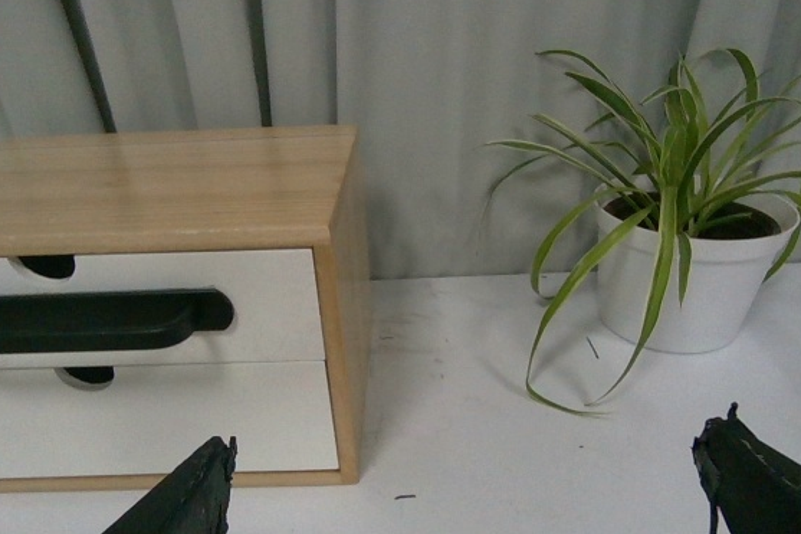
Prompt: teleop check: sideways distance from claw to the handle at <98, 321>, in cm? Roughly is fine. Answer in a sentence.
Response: To line the gripper up with the handle at <98, 321>, it needs to move 18cm left.

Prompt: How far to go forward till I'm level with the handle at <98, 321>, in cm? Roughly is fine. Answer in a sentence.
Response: The along-axis distance from the fingertips to the handle at <98, 321> works out to 21cm.

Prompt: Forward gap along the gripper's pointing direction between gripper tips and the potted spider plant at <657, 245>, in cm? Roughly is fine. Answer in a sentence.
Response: The potted spider plant at <657, 245> lies ahead of the gripper tips, along the gripper axis, by 37cm.

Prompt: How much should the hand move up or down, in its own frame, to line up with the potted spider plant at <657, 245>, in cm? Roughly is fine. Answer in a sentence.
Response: In gripper coordinates, the vertical correction needed to align with the potted spider plant at <657, 245> is 12cm down.

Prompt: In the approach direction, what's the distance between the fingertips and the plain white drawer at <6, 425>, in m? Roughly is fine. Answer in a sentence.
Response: Projected onto the approach axis, the distance from the fingertips to the plain white drawer at <6, 425> comes to 0.24m.

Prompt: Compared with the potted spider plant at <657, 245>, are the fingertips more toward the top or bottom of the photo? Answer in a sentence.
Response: The fingertips are nearer the bottom of the photo than the potted spider plant at <657, 245>.

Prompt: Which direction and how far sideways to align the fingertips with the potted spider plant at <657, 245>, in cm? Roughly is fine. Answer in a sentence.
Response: Seen from the wrist camera, the potted spider plant at <657, 245> is offset from the fingertips by 21cm right.

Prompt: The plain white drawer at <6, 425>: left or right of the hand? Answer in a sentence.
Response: The side of the gripper that the plain white drawer at <6, 425> is on is the left.

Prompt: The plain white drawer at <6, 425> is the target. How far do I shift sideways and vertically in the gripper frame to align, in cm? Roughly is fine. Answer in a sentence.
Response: Aligning the claw with the plain white drawer at <6, 425> in the gripper's own frame takes 29cm left and 21cm down.

